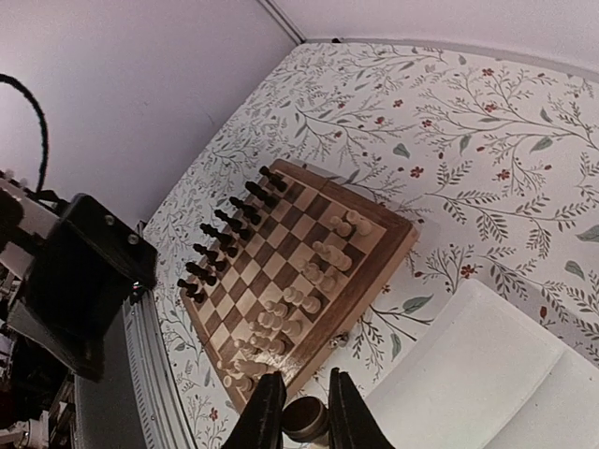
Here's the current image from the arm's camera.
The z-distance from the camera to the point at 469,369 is 226 millimetres.
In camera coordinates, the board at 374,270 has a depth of 311 millimetres.
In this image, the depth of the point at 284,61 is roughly 806 millimetres.
